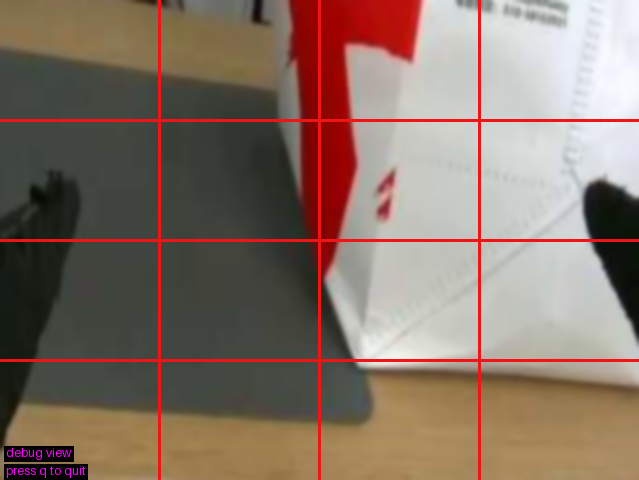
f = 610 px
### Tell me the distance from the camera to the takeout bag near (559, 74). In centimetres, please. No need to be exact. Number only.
29

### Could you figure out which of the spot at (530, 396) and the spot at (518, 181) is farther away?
spot at (530, 396)

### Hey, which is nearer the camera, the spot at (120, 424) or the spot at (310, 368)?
spot at (120, 424)

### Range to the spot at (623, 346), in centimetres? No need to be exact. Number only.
34

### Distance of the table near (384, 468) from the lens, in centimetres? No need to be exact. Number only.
30

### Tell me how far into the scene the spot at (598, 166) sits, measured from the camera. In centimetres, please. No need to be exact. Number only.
31

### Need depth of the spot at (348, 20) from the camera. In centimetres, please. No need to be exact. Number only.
29

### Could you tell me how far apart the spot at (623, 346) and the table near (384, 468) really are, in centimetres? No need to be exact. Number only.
14

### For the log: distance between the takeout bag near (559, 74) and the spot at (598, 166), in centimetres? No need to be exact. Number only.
4

